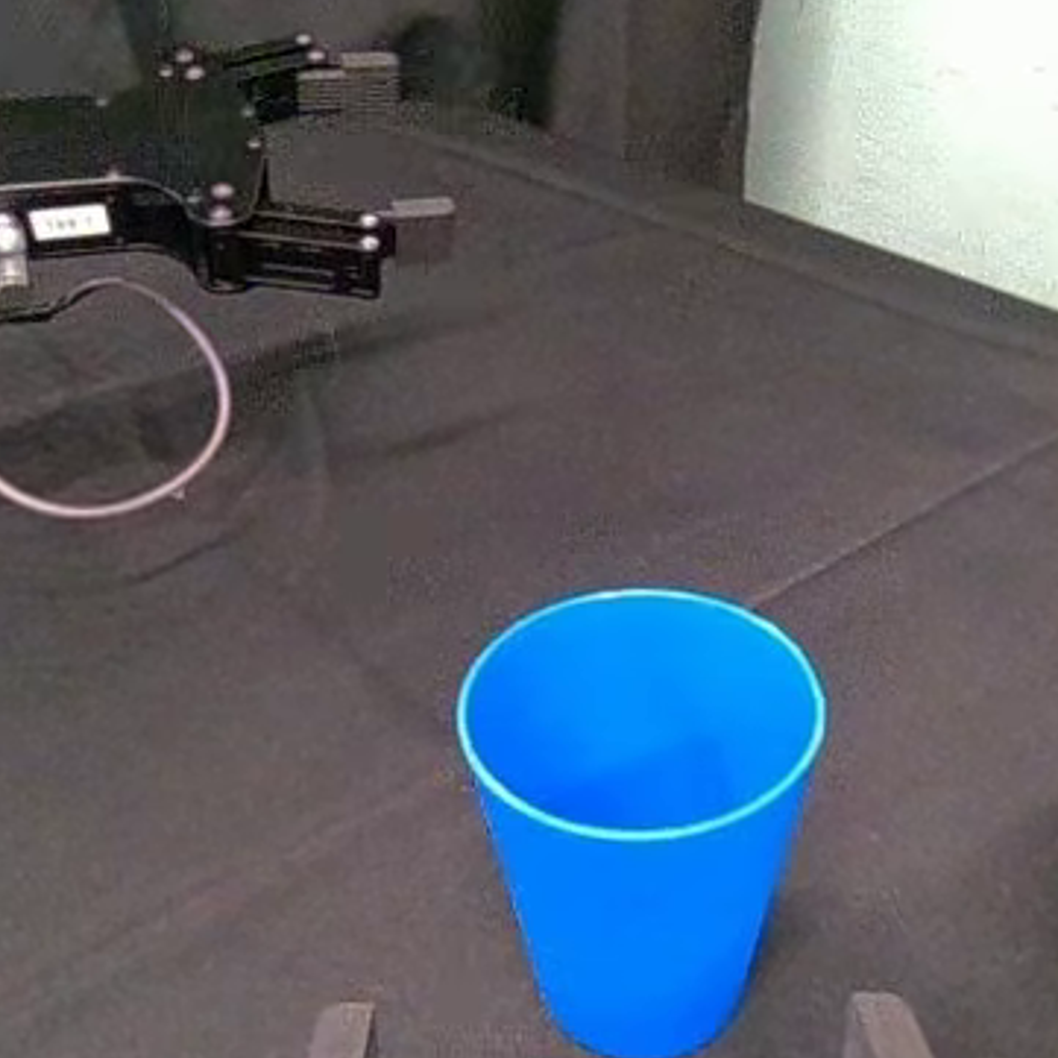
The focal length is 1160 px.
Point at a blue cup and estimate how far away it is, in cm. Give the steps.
Position in the image: (640, 731)
Edge pixels: (602, 593), (735, 1012)
Apparent size = sqrt((735 - 602)**2 + (1012 - 593)**2) = 440 px
Actual size ~ 8.9 cm
Depth = focal length * actual size / apparent size = 1160 * 8.9 / 440 = 23.5 cm
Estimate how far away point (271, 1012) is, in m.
0.25
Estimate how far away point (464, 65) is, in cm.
80.4
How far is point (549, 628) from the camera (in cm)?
22.3
